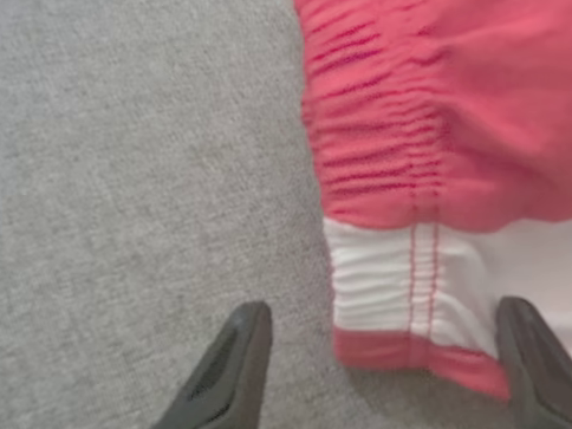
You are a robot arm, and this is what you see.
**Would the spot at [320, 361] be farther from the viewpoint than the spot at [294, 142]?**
Nope.

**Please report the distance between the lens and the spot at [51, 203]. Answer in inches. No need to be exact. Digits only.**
5

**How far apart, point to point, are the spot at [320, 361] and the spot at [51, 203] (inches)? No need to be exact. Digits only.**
3

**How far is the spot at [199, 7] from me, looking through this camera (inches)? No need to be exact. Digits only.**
8

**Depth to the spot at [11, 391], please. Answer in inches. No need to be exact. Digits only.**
4

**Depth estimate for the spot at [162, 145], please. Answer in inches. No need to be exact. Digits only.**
6

